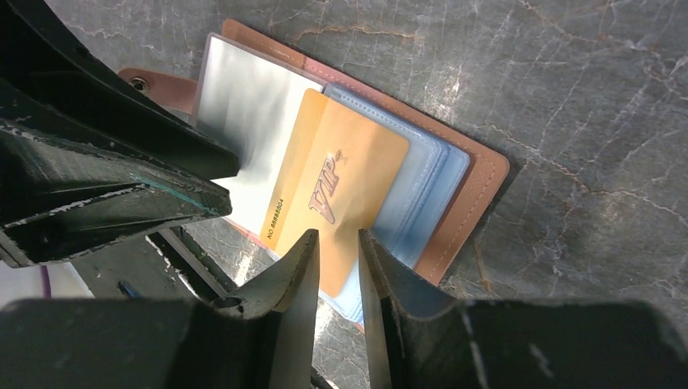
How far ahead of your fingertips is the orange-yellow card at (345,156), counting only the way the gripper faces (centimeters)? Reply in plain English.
For the fingertips to be even with the orange-yellow card at (345,156), the arm must advance 2.7 cm.
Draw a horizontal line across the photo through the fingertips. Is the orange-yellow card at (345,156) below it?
No.
